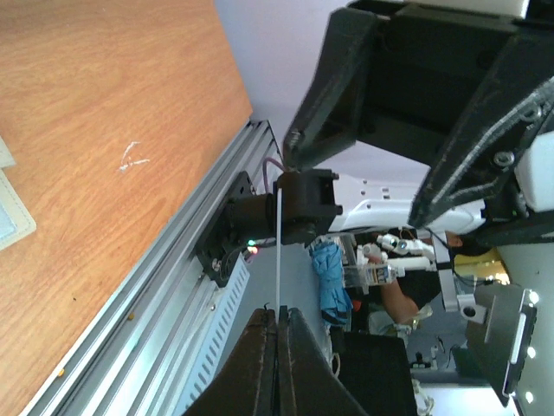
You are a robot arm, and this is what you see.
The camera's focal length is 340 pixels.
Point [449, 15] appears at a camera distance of 0.142 m.
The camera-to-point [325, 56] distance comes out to 0.141 m.
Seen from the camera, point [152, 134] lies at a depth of 0.361 m.
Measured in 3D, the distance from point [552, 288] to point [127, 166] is 3.070 m.
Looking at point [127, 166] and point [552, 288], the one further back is point [552, 288].
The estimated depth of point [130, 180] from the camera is 0.318 m.
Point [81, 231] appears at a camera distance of 0.259 m.
